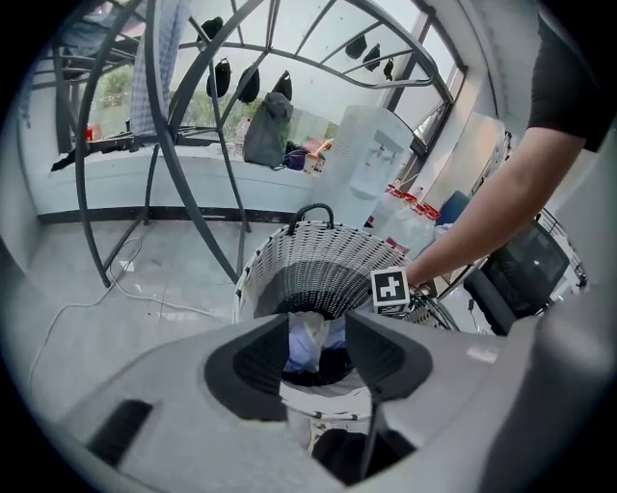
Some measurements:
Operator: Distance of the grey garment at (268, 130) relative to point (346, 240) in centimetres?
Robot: Approx. 73cm.
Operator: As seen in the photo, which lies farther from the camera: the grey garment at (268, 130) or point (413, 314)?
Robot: The grey garment at (268, 130).
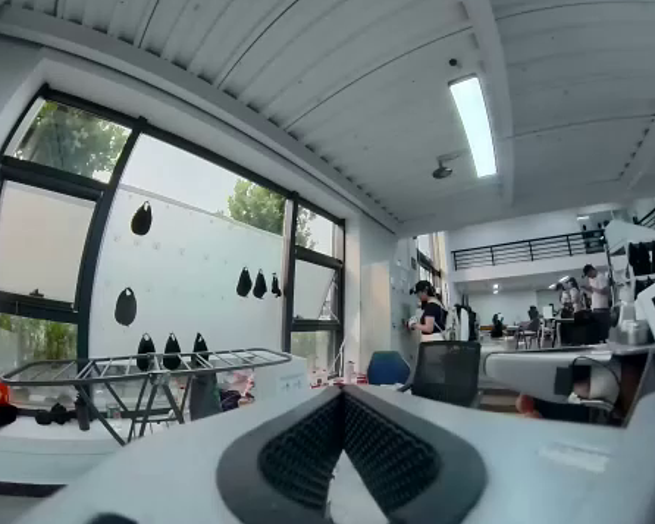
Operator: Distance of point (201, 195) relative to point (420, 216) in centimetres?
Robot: Approx. 330cm.
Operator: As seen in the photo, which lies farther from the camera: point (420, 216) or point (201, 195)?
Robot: Point (420, 216).
